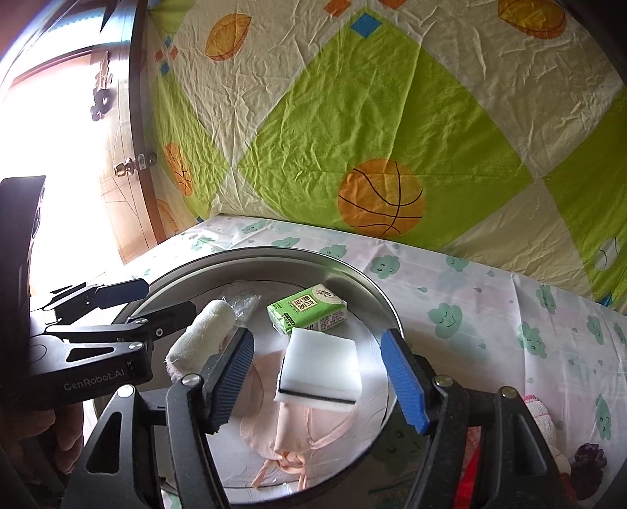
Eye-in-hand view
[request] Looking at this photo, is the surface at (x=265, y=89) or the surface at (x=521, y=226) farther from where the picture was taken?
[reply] the surface at (x=265, y=89)
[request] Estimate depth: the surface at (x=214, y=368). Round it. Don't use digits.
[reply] three inches
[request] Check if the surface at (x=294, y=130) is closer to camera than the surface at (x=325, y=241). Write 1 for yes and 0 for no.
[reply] 1
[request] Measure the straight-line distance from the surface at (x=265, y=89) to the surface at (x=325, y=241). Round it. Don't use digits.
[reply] twelve inches
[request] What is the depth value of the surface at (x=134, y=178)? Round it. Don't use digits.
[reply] twenty-four inches
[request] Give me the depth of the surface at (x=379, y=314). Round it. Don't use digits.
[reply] eight inches
